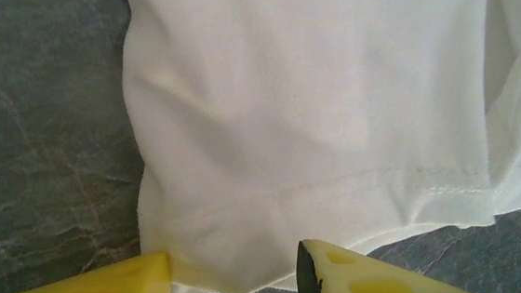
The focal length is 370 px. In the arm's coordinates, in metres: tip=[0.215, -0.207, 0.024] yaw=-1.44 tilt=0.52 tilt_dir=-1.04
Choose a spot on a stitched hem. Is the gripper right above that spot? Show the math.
Stitched hem: at (396, 179)
Where the gripper would land: (223, 249)
Error right in the image ≈ 0.067 m
Error up in the image ≈ 0.005 m
Image right, in the arm's axes = (cos(yaw), sin(yaw)) = (cos(-1.44), sin(-1.44)) = (0.130, -0.991)
Image up, in the arm's axes = (-sin(yaw), cos(yaw)) = (0.991, 0.130)
Move = error right × image right + error up × image up = 0.067 × (0.130, -0.991) + 0.005 × (0.991, 0.130) = (0.014, -0.066) m
Target = tip + move = (0.215, -0.207) + (0.014, -0.066) = (0.229, -0.273) m
Length of the move = √(0.014² + (-0.066)²) = 0.067 m
Lined up (within 0.02 m)? 0.067 ≥ 0.02, so no
